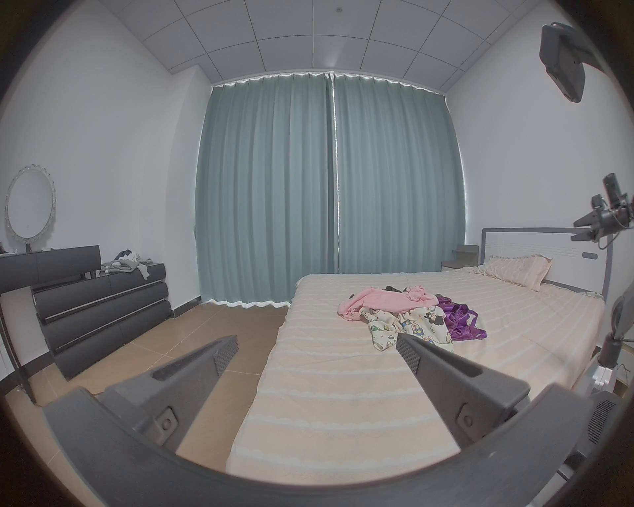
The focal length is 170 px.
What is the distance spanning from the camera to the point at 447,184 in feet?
5.616

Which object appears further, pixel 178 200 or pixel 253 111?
pixel 253 111

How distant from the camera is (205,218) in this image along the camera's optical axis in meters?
1.712

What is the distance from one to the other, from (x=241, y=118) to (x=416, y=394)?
258.4 centimetres

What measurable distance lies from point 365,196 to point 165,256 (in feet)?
6.840

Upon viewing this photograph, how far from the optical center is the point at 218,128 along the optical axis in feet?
5.276

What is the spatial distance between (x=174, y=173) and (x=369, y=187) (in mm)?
2026

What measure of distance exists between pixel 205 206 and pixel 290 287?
1.336m

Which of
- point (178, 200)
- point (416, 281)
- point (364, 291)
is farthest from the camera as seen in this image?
point (178, 200)

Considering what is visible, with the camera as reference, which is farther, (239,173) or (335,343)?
(239,173)

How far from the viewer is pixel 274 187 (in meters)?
1.705

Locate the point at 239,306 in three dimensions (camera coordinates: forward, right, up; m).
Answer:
(1.821, -0.874, -0.613)

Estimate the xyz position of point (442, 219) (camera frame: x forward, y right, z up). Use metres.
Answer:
(1.763, 1.537, 0.415)

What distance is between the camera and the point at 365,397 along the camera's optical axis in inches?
11.20

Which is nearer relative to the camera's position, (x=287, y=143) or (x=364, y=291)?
(x=364, y=291)

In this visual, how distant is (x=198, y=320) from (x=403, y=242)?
89.32 inches

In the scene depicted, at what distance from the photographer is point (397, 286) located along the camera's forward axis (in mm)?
1088

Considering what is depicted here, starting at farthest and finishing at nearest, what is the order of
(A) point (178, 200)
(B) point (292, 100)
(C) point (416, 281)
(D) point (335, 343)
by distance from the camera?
(B) point (292, 100)
(A) point (178, 200)
(C) point (416, 281)
(D) point (335, 343)

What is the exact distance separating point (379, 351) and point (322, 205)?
1.500 metres

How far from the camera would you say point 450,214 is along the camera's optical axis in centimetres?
176.2

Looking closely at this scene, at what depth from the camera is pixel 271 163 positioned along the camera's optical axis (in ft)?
5.498

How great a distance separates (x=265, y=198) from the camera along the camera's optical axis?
1.722m

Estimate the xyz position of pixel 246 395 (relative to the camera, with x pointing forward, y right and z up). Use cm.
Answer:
(67.6, -35.5, -72.4)
